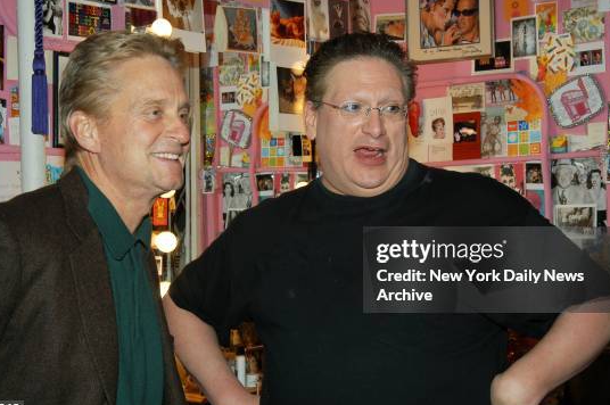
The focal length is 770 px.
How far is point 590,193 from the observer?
133 inches

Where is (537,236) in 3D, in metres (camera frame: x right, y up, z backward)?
(0.45, -0.07, -1.50)

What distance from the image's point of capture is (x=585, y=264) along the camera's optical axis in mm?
1477

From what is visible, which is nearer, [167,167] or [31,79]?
[167,167]

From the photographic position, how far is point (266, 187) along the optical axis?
11.2 feet

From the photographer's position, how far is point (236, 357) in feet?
9.91

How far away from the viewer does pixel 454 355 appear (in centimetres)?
148

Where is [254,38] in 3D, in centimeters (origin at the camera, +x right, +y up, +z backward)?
(-22, 70, -327)

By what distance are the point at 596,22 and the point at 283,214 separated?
2.31 metres

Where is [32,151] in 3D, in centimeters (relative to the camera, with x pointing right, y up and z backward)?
(-71, 13, -200)

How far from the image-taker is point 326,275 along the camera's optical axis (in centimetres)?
156

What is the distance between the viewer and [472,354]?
1.49m

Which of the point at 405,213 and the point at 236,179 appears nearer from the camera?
the point at 405,213

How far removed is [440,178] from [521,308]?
31cm

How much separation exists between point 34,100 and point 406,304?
1070mm

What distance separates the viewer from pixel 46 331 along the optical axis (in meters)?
1.23

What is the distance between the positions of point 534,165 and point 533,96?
1.07ft

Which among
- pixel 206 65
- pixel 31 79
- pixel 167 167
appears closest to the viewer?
pixel 167 167

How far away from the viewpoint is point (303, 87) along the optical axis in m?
3.39

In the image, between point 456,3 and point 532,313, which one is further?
point 456,3

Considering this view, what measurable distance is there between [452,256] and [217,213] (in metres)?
1.84

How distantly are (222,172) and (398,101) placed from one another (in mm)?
1770

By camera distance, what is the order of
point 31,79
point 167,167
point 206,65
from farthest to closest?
point 206,65, point 31,79, point 167,167
